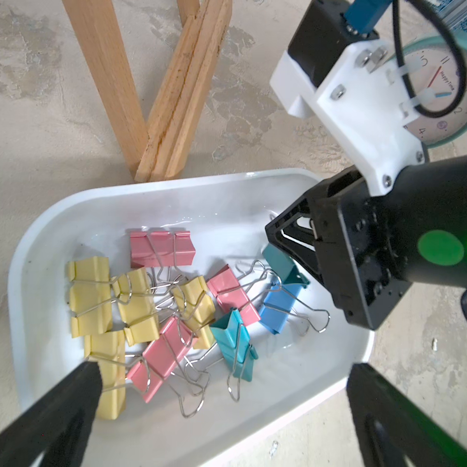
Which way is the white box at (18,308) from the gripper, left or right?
left
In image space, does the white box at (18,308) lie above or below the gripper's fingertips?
above
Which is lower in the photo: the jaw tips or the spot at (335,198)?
the jaw tips
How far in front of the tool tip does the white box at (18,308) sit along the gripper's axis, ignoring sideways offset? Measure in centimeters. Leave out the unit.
3.5
